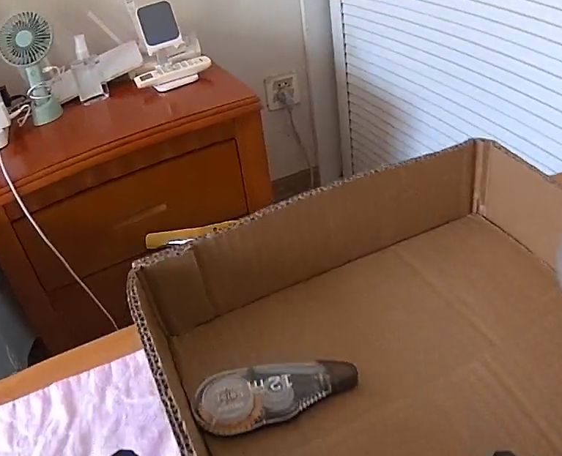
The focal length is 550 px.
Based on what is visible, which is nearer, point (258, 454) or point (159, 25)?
point (258, 454)

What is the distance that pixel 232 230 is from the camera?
31.6 cm

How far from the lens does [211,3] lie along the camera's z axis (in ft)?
3.71

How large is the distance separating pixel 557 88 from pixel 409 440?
63.0 centimetres

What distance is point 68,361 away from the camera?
343 millimetres

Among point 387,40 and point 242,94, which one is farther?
point 387,40

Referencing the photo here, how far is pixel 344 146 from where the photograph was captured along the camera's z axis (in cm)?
141.6

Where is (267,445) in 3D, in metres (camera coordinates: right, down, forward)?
(-0.007, 0.107, 0.255)

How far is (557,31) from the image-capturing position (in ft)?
2.11

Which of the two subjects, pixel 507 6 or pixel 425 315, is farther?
pixel 507 6

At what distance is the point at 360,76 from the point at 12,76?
2.464ft

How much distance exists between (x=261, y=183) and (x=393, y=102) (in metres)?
0.38

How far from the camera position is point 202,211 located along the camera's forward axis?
3.001 feet

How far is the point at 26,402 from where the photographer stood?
1.033ft

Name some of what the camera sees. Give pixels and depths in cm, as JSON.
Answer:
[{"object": "pink cloth", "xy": [58, 421], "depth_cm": 30.1}, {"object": "tape dispenser", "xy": [271, 396], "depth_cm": 26.7}]

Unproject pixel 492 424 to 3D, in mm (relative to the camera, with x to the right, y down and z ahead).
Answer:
(105, 95, 243)

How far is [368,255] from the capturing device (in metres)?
0.36

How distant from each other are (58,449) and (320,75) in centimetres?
116.4
